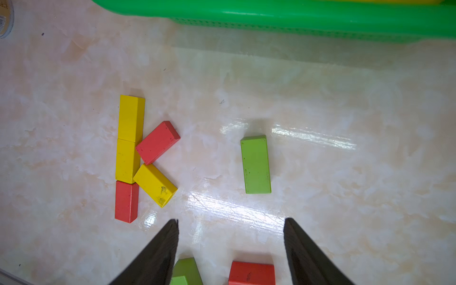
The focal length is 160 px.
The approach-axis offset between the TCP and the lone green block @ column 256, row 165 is 9.1 cm.
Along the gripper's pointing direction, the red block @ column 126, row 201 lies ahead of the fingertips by 11.7 cm.
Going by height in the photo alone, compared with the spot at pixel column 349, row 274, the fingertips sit higher.
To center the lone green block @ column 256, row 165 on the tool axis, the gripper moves 3.1 cm right and 2.2 cm down.
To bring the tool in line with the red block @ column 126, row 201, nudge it left.
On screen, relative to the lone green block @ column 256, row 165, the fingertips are lower.
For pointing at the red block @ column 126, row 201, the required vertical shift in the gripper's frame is down.
